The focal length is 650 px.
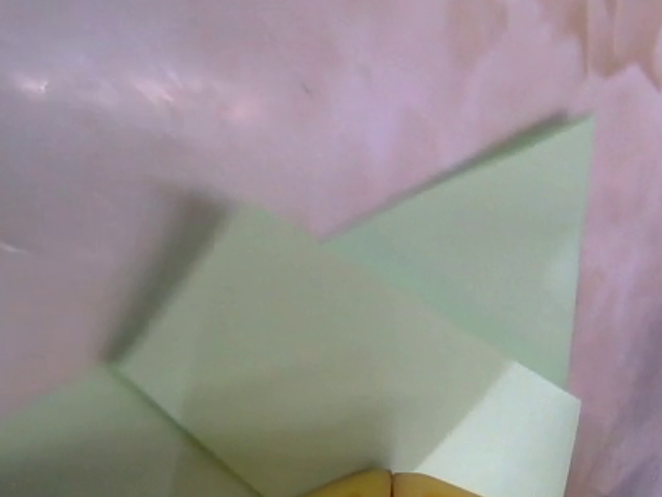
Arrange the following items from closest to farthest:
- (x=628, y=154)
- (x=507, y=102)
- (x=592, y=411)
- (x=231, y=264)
(x=231, y=264), (x=507, y=102), (x=628, y=154), (x=592, y=411)

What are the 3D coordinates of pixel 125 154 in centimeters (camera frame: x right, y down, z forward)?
(-1.7, -0.8, 5.4)

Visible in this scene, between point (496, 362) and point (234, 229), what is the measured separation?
0.060 meters

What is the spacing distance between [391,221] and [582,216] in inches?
2.10

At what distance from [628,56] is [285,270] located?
0.082 metres

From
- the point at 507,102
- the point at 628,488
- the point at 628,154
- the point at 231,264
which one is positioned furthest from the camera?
the point at 628,488

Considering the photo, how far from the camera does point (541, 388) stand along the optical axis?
12.3 centimetres

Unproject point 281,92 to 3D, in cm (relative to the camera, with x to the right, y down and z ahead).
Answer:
(-0.5, -1.5, 6.3)

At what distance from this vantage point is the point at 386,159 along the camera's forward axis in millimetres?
76

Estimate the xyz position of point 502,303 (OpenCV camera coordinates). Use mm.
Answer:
(29, 9, 105)

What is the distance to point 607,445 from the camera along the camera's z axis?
16.9 cm

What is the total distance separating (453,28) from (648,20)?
0.058 m

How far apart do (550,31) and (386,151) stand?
37mm

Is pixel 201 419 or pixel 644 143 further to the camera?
pixel 644 143

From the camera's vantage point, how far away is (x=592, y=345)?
0.140 meters

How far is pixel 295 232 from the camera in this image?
0.069 meters

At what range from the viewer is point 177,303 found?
0.062m

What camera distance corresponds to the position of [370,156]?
0.243ft

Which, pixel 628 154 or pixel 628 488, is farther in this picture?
pixel 628 488

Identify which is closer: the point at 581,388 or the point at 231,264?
the point at 231,264

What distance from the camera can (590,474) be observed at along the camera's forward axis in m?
0.165

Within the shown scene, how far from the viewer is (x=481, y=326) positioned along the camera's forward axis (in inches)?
4.01
